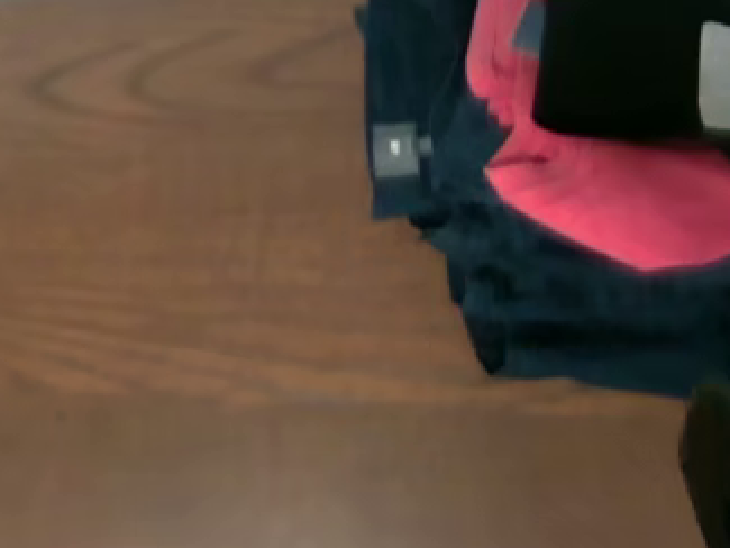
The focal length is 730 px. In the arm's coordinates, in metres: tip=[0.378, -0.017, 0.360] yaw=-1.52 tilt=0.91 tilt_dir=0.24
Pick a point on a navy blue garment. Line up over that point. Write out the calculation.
Navy blue garment: at (571, 315)
Going straight down, the gripper lands at: (469, 513)
Gap right in the image ≈ 0.068 m
Gap up in the image ≈ 0.103 m
Image right, in the arm's axes = (cos(yaw), sin(yaw)) = (cos(-1.52), sin(-1.52)) = (0.051, -0.999)
Image up, in the arm's axes = (-sin(yaw), cos(yaw)) = (0.999, 0.051)
Move = gap right * image right + gap up * image up = 0.068 * (0.051, -0.999) + 0.103 * (0.999, 0.051) = (0.106, -0.063) m
Target = tip + move = (0.378, -0.017) + (0.106, -0.063) = (0.484, -0.080) m
Length of the move = sqrt(0.106^2 + (-0.063)^2) = 0.123 m
Already lined up (within 0.02 m)? 0.123 >= 0.02, so no
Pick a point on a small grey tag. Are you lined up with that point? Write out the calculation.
Small grey tag: at (396, 135)
Going straight down, the gripper lands at: (469, 513)
Gap right in the image ≈ -0.026 m
Gap up in the image ≈ 0.223 m
Image right, in the arm's axes = (cos(yaw), sin(yaw)) = (cos(-1.52), sin(-1.52)) = (0.051, -0.999)
Image up, in the arm's axes = (-sin(yaw), cos(yaw)) = (0.999, 0.051)
Move = gap right * image right + gap up * image up = -0.026 * (0.051, -0.999) + 0.223 * (0.999, 0.051) = (0.221, 0.037) m
Target = tip + move = (0.378, -0.017) + (0.221, 0.037) = (0.599, 0.020) m
Length of the move = sqrt(0.221^2 + 0.037^2) = 0.224 m
Lined up (within 0.02 m)? 0.224 >= 0.02, so no
